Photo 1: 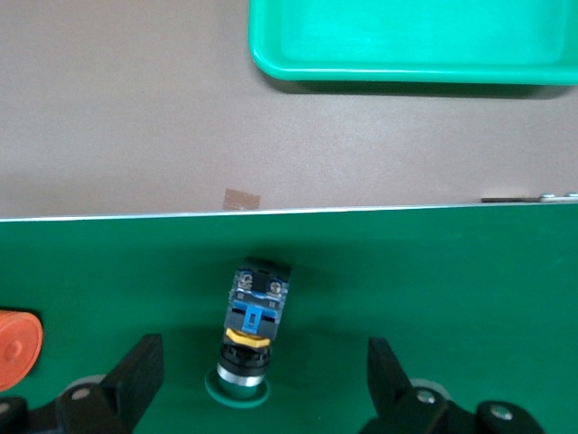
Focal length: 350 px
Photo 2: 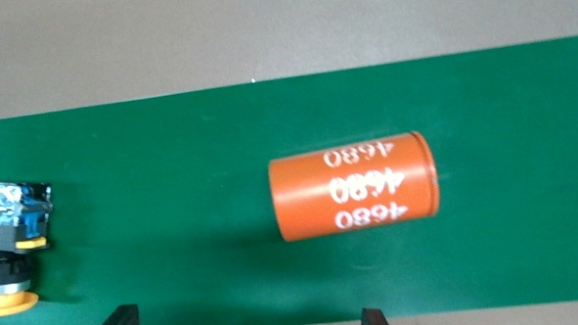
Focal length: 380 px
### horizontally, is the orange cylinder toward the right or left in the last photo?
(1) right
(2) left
1

